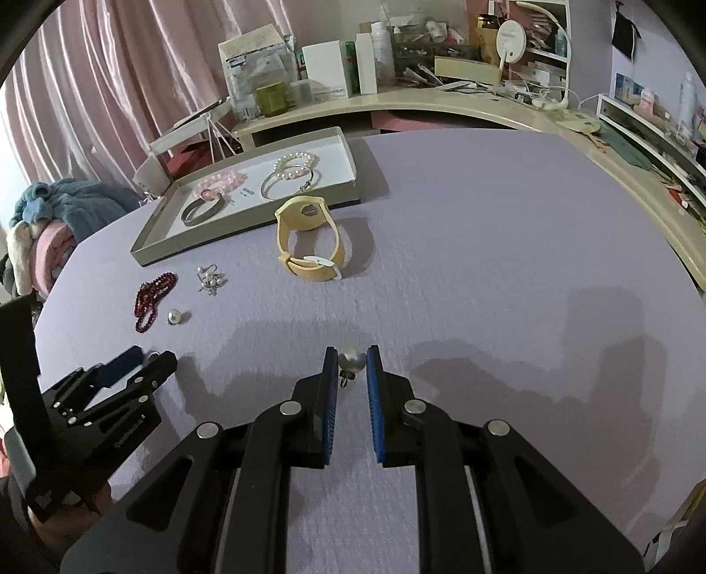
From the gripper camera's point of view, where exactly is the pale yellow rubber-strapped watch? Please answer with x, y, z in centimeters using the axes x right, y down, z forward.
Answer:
[-4.4, -6.5, 23.3]
